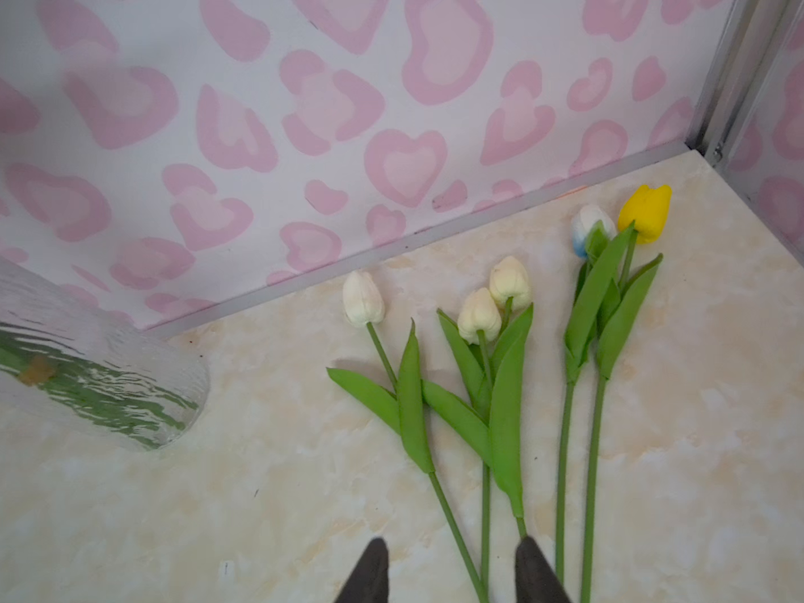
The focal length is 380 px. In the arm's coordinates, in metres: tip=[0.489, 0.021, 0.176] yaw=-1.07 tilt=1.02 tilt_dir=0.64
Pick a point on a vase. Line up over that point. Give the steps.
Vase: pixel (3, 336)
Spot straight below the gripper: (501, 574)
Error right in the image ≈ -0.264 m
Error up in the image ≈ 0.110 m
Image right, in the arm's axes = (cos(yaw), sin(yaw)) = (cos(-1.07), sin(-1.07)) = (0.480, -0.877)
Image up, in the arm's axes = (-sin(yaw), cos(yaw)) = (0.877, 0.480)
Move = error right × image right + error up × image up = -0.264 × (0.480, -0.877) + 0.110 × (0.877, 0.480) = (-0.030, 0.284) m
Target = tip + move = (0.489, 0.021) + (-0.030, 0.284) = (0.459, 0.305) m
Length of the move = √((-0.030)² + 0.284²) = 0.286 m
Already lined up (within 0.02 m)? 0.286 ≥ 0.02, so no
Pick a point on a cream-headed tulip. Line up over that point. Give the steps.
Cream-headed tulip: pixel (479, 318)
Spot straight below the gripper: (501, 574)
Error right in the image ≈ -0.001 m
Error up in the image ≈ 0.154 m
Image right, in the arm's axes = (cos(yaw), sin(yaw)) = (cos(-1.07), sin(-1.07)) = (0.480, -0.877)
Image up, in the arm's axes = (-sin(yaw), cos(yaw)) = (0.877, 0.480)
Move = error right × image right + error up × image up = -0.001 × (0.480, -0.877) + 0.154 × (0.877, 0.480) = (0.135, 0.075) m
Target = tip + move = (0.489, 0.021) + (0.135, 0.075) = (0.624, 0.096) m
Length of the move = √(0.135² + 0.075²) = 0.154 m
Already lined up (within 0.02 m)? 0.154 ≥ 0.02, so no
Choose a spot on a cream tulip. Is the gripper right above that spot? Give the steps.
Cream tulip: pixel (509, 282)
Spot straight below the gripper: (501, 574)
Error right in the image ≈ 0.023 m
Error up in the image ≈ 0.182 m
Image right, in the arm's axes = (cos(yaw), sin(yaw)) = (cos(-1.07), sin(-1.07)) = (0.480, -0.877)
Image up, in the arm's axes = (-sin(yaw), cos(yaw)) = (0.877, 0.480)
Move = error right × image right + error up × image up = 0.023 × (0.480, -0.877) + 0.182 × (0.877, 0.480) = (0.171, 0.067) m
Target = tip + move = (0.489, 0.021) + (0.171, 0.067) = (0.660, 0.088) m
Length of the move = √(0.171² + 0.067²) = 0.184 m
Lined up (within 0.02 m)? 0.184 ≥ 0.02, so no
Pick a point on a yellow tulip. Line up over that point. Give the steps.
Yellow tulip: pixel (645, 209)
Spot straight below the gripper: (501, 574)
Error right in the image ≈ 0.134 m
Error up in the image ≈ 0.230 m
Image right, in the arm's axes = (cos(yaw), sin(yaw)) = (cos(-1.07), sin(-1.07)) = (0.480, -0.877)
Image up, in the arm's axes = (-sin(yaw), cos(yaw)) = (0.877, 0.480)
Move = error right × image right + error up × image up = 0.134 × (0.480, -0.877) + 0.230 × (0.877, 0.480) = (0.266, -0.007) m
Target = tip + move = (0.489, 0.021) + (0.266, -0.007) = (0.755, 0.014) m
Length of the move = √(0.266² + (-0.007)²) = 0.266 m
Already lined up (within 0.02 m)? 0.266 ≥ 0.02, so no
